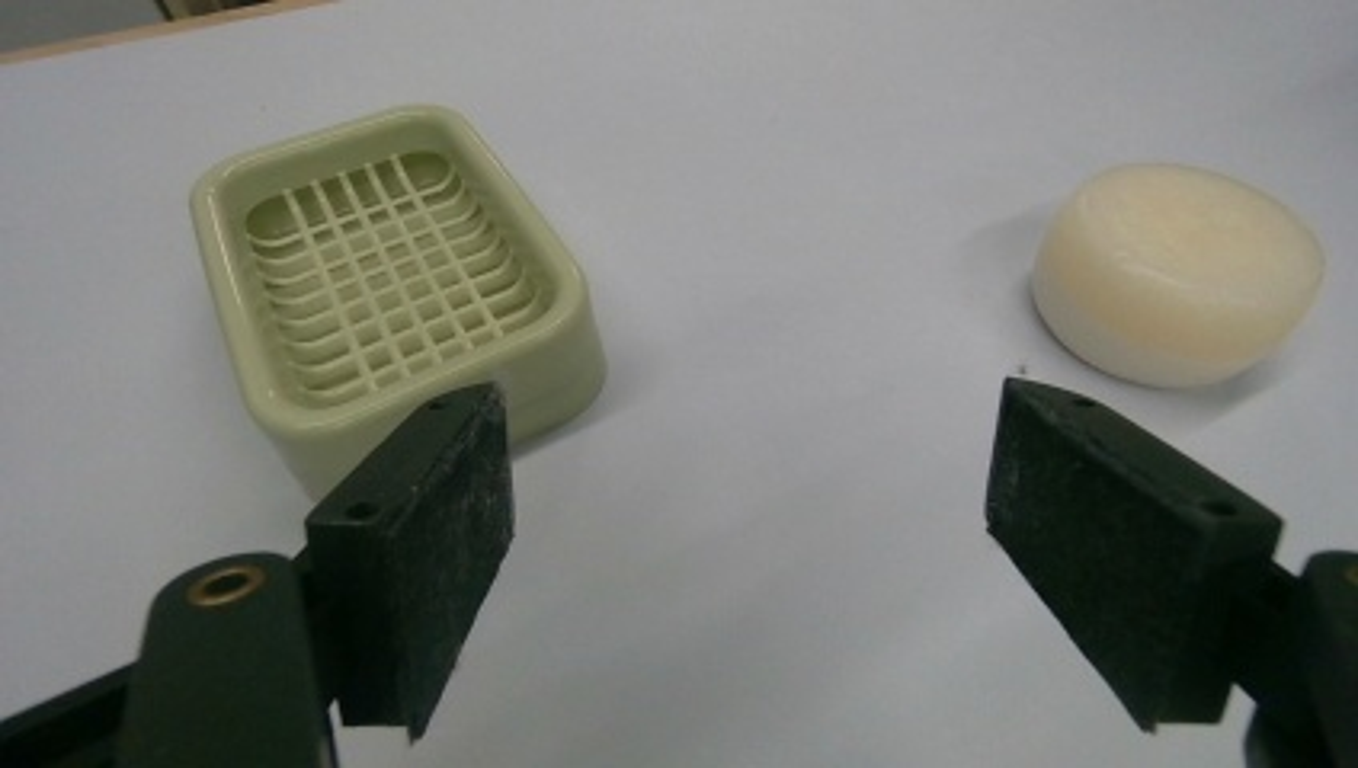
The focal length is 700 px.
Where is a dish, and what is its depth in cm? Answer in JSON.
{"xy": [395, 289], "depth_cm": 19.9}
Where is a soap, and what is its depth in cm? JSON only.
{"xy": [1173, 270], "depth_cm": 17.6}
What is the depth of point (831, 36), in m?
0.325
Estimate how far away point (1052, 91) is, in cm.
29.5
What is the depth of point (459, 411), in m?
0.090
